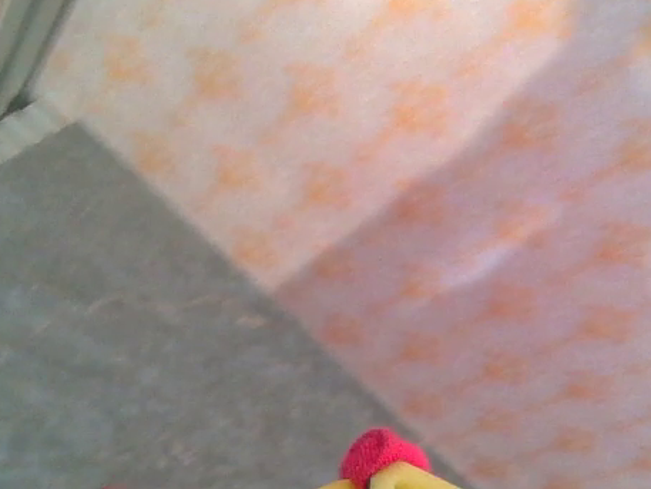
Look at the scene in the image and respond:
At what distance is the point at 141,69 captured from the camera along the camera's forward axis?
0.55 meters

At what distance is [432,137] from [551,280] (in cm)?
18.4

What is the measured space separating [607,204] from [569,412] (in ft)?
0.90

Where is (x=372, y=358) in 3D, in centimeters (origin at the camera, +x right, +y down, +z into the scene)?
(5.7, 13.8, 66.7)

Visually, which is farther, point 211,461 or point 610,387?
point 610,387

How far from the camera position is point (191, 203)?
621 millimetres

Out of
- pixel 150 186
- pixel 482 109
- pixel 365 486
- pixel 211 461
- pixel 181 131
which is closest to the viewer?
pixel 365 486

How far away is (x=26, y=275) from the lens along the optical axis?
488 millimetres

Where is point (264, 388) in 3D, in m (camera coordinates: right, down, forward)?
(-0.065, 0.153, 0.589)

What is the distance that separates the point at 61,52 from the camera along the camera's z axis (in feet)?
1.86

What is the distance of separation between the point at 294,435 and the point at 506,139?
1.187 ft

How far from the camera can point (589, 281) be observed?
51.8cm

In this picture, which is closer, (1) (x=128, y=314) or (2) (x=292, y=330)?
(1) (x=128, y=314)

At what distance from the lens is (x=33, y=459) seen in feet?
1.38

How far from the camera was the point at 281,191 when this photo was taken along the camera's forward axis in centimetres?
57.7

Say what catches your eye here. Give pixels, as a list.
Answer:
- small red tuft (383, 456)

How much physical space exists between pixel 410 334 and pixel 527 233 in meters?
0.18

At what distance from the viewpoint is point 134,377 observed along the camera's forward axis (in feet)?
1.65
